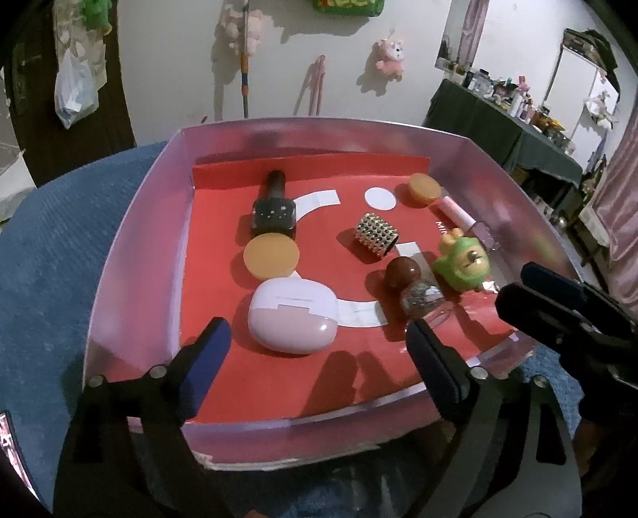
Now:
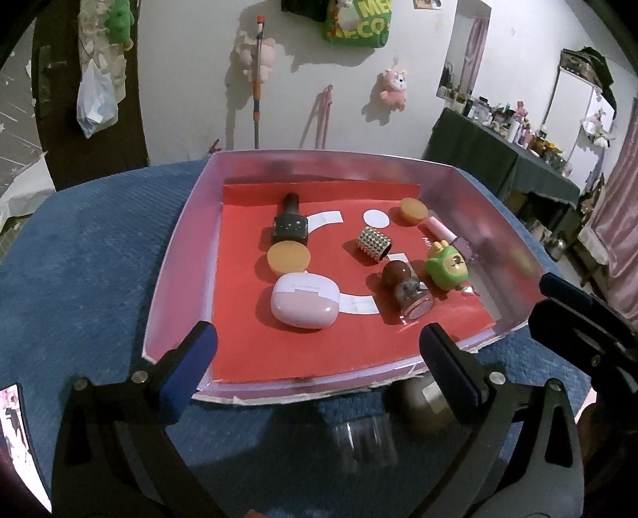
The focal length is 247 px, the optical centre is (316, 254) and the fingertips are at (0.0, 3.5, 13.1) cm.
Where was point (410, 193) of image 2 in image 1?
[419, 168]
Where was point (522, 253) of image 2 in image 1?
[546, 240]
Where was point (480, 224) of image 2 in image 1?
[497, 207]
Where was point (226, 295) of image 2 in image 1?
[196, 305]
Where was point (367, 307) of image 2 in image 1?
[372, 317]
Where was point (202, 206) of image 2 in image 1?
[165, 192]
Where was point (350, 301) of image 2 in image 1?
[351, 308]
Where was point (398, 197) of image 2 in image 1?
[406, 173]
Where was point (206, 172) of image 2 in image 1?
[169, 151]
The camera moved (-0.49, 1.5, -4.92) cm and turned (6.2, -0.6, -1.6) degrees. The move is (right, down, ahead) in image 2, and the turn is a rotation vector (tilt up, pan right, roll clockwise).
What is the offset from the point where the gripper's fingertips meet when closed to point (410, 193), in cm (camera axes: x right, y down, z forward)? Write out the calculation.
Same point in image 1: (419, 168)
Lens distortion: too large to triangulate
Estimated depth: about 31.1 cm
Right of the camera: about 12.8 cm
Down from the camera: about -8.3 cm
Offset = (right, down, depth) - fingertips = (12.8, -8.3, 31.1) - (0.0, 3.5, 13.1) = (12.8, -11.8, 18.0) cm
Between the fingers? no
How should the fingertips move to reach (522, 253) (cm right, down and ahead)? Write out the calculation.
Same point in image 1: (546, 240)
Lens distortion: too large to triangulate
Estimated depth: about 19.3 cm
Right of the camera: about 21.8 cm
Down from the camera: about -0.1 cm
Offset = (right, down, depth) - fingertips = (21.8, -0.1, 19.3) - (0.0, 3.5, 13.1) = (21.8, -3.6, 6.2) cm
Between the fingers? no
